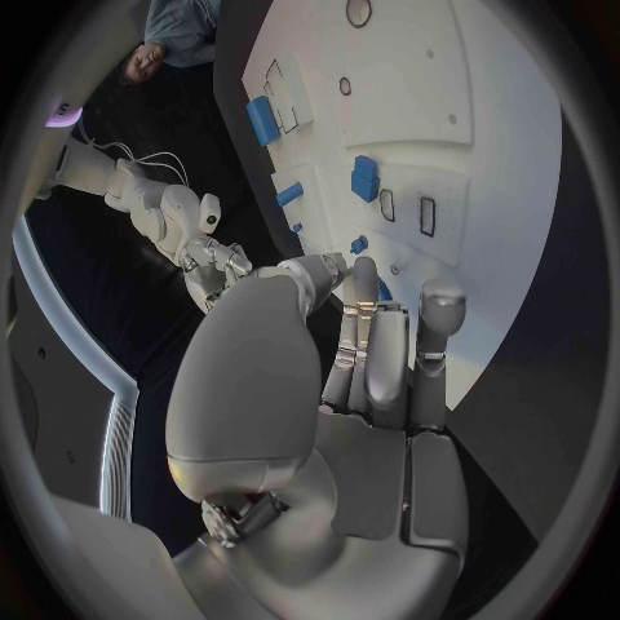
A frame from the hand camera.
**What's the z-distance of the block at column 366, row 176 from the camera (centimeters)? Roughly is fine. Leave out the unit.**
12

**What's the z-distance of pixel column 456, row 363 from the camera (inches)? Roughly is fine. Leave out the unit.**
6

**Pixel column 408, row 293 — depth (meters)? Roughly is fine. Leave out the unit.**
0.17

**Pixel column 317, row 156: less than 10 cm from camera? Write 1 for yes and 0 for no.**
0

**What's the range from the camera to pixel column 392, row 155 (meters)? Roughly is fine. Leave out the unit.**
0.11

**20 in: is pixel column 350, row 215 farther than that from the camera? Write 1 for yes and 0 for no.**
0

